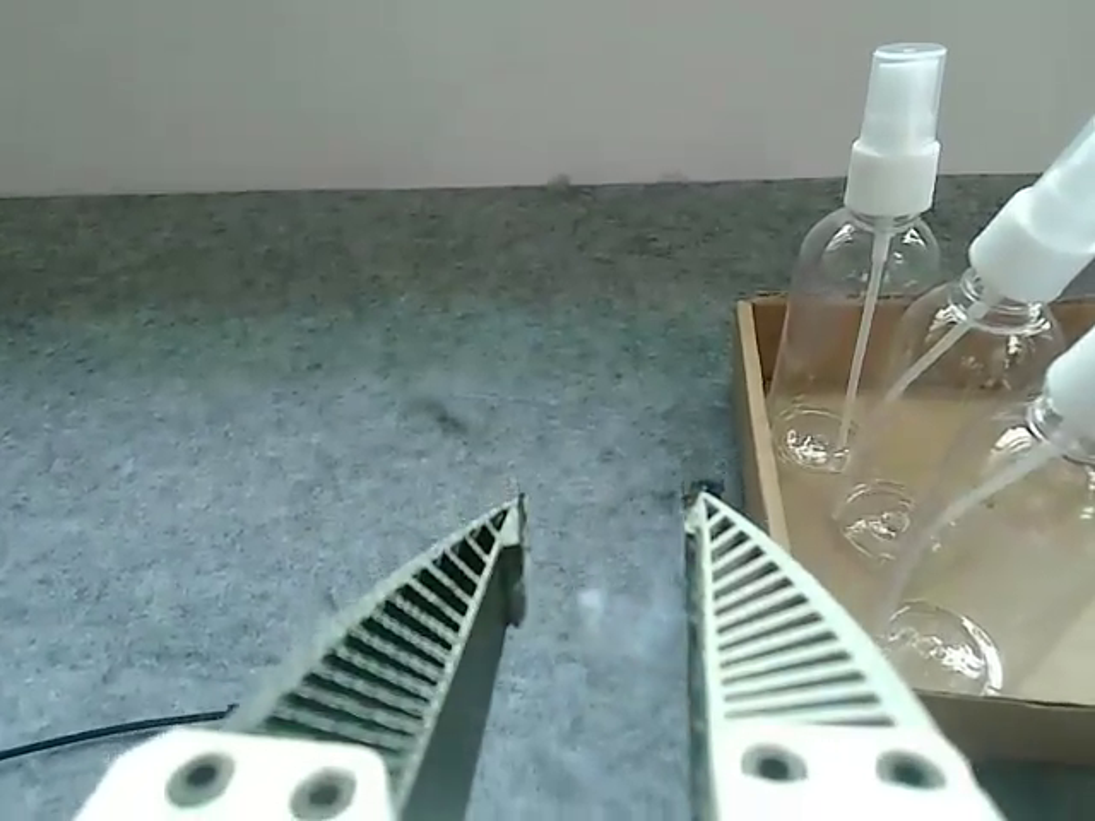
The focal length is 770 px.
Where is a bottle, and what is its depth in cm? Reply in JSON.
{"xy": [873, 248], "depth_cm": 21.9}
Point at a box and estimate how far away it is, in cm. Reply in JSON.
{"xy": [1032, 727], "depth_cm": 18.9}
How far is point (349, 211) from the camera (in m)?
0.430
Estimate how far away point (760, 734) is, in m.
0.080
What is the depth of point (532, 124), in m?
0.418
